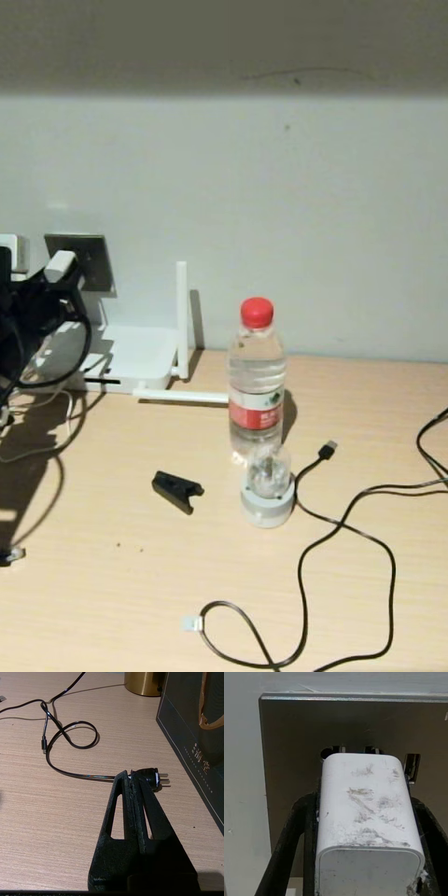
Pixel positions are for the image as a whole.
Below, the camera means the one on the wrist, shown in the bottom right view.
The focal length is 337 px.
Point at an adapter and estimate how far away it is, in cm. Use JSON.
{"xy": [368, 851], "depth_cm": 9.4}
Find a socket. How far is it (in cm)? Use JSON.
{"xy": [370, 733], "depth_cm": 12.7}
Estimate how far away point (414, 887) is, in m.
0.10
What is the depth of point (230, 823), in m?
0.15
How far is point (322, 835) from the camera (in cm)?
9.6
